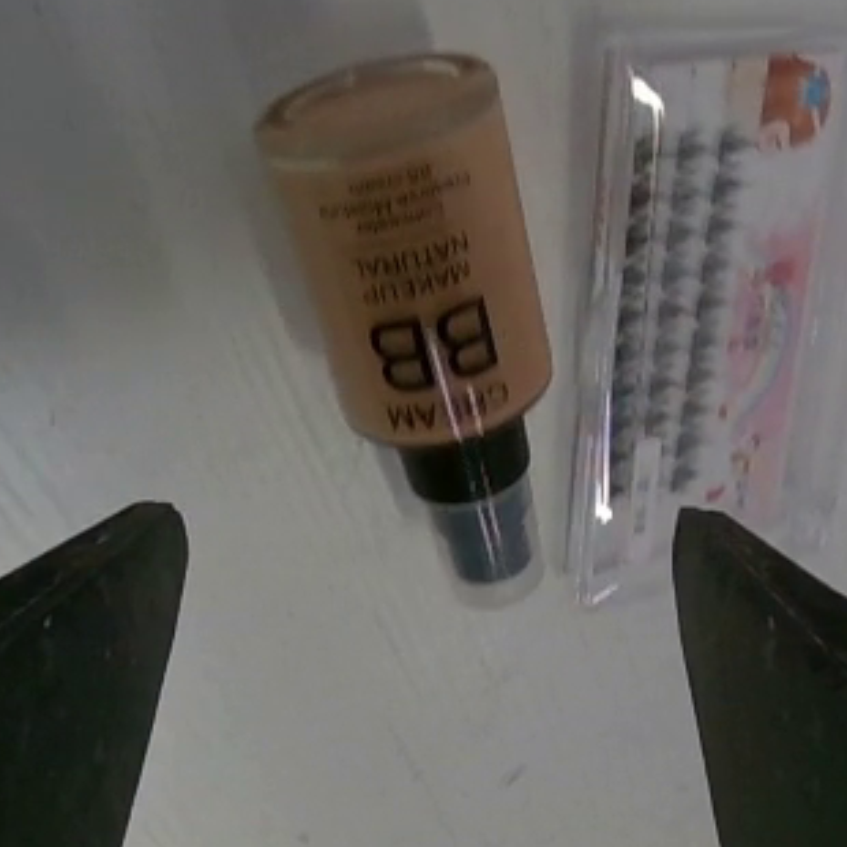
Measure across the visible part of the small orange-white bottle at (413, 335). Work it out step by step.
Physical span ≈ 3.4 cm
Endpoints: (330, 362), (538, 296)
Span in pixels = √((538 − 330)² + (362 − 296)²) = 218 px
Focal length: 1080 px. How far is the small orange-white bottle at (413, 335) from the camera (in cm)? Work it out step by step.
Depth = focal length × physical span / span in pixels = 1080 × 3.4 / 218 = 16.8 cm
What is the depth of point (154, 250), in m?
0.173
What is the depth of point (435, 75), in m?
0.160
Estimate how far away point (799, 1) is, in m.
0.197
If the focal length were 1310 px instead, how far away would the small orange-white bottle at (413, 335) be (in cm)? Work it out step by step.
Depth = focal length × physical span / span in pixels = 1310 × 3.4 / 218 = 20.4 cm
